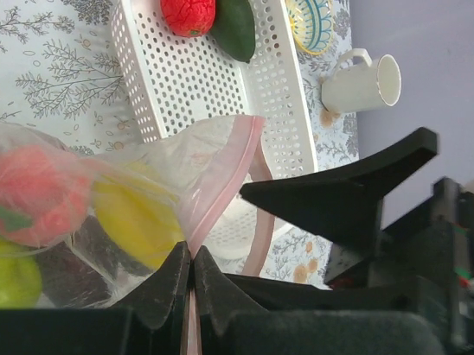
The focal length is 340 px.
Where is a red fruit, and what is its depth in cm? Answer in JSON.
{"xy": [190, 17], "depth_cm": 38.6}
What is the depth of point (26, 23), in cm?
33.7
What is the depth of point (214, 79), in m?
0.475
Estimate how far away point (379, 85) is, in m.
0.586
